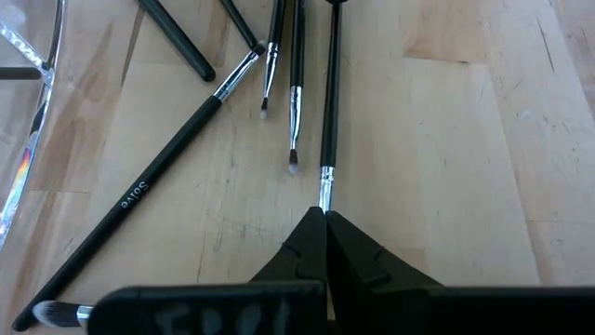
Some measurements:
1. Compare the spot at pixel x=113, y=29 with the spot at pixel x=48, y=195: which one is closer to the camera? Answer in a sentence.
Of the two, the spot at pixel x=113, y=29 and the spot at pixel x=48, y=195, the one nearest the camera is the spot at pixel x=48, y=195.
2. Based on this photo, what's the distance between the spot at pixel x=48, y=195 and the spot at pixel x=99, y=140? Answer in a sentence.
The estimated distance from the spot at pixel x=99, y=140 to the spot at pixel x=48, y=195 is 2.8 cm.
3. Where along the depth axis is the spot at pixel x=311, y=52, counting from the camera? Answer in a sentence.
Measured from the camera, the spot at pixel x=311, y=52 is 14.6 cm away.
